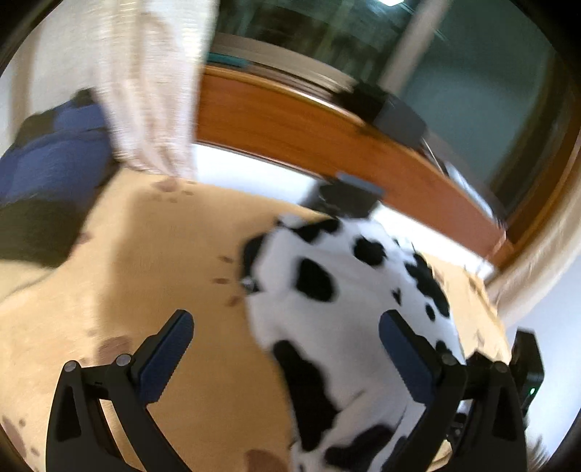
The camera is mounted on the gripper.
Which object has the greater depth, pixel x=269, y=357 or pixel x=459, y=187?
Pixel x=459, y=187.
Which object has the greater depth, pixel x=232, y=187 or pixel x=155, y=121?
Pixel x=232, y=187.
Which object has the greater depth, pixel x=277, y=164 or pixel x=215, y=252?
Pixel x=277, y=164.
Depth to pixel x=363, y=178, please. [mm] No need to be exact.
The depth is 331mm.
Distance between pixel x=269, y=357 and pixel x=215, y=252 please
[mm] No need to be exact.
It comes to 119mm.
